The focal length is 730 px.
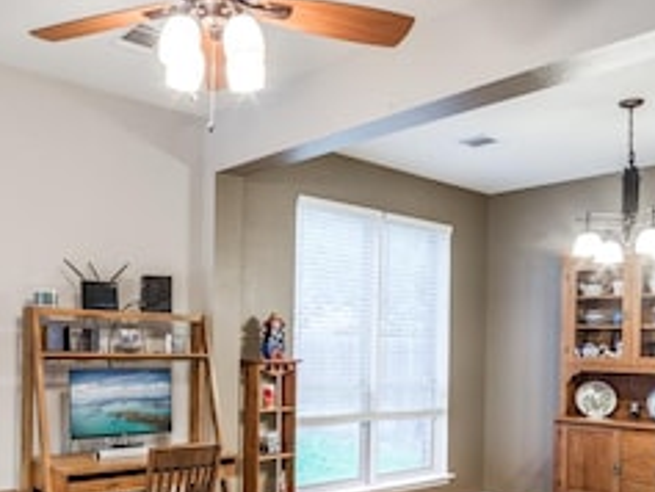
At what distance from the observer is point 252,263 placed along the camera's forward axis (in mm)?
4824

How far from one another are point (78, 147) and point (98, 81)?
367 mm

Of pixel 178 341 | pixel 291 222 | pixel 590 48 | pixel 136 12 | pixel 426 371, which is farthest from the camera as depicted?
pixel 426 371

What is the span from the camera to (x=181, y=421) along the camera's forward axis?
4207 millimetres

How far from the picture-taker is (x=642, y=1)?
273 centimetres

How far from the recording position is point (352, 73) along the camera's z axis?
145 inches

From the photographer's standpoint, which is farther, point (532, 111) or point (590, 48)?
point (532, 111)

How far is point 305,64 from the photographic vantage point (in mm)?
3791

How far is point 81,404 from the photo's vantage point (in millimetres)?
3632

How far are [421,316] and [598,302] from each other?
4.27ft

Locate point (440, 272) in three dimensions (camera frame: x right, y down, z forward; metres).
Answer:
(0.90, 0.26, 6.36)

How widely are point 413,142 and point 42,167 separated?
247cm

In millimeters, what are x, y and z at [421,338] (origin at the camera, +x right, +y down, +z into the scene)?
(733, 795, 6146)

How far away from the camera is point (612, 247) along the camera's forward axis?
15.8 feet

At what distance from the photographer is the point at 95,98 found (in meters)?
4.08

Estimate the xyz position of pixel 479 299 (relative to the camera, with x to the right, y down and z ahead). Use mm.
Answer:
(1282, 517, 6682)

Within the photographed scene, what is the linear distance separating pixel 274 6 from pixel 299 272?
9.94 ft

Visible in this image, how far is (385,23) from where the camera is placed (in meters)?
2.38

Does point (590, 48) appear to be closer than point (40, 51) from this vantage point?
Yes

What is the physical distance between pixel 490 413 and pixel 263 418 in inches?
103

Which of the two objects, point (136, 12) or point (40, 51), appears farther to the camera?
point (40, 51)

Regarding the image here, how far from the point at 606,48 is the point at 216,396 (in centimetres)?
259

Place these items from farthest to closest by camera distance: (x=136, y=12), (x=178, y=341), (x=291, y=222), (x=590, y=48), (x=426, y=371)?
(x=426, y=371) > (x=291, y=222) > (x=178, y=341) > (x=590, y=48) > (x=136, y=12)
